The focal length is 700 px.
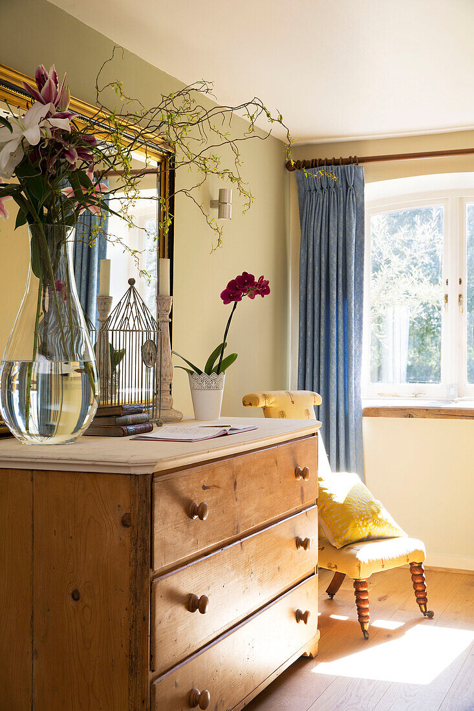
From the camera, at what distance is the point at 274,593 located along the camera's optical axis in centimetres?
220

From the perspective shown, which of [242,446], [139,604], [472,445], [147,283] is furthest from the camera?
[472,445]

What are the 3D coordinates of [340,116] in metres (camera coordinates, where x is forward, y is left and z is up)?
(3.63, -0.54, 1.25)

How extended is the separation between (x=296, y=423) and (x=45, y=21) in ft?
5.27

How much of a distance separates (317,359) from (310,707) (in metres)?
2.11

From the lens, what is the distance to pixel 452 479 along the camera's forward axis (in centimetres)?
389

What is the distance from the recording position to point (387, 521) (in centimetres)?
306

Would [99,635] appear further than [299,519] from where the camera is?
No

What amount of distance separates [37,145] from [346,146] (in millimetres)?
2793

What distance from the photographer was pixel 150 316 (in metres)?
2.57

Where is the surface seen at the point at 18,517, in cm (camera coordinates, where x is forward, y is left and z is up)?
(162, 51, -38)

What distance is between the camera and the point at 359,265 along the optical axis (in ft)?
13.2

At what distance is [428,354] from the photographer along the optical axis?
413 cm

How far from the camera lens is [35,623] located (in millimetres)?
1595

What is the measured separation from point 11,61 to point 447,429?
113 inches

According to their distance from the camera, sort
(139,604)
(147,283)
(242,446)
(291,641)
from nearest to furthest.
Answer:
(139,604) < (242,446) < (291,641) < (147,283)

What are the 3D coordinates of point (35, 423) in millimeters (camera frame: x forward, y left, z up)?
(1671, 483, -164)

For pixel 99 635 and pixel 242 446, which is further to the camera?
pixel 242 446

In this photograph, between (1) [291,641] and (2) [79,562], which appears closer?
(2) [79,562]

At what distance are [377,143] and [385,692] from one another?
9.54 ft

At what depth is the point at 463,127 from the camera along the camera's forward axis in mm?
3797

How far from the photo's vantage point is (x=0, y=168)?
5.21ft

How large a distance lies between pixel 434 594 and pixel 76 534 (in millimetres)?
2414
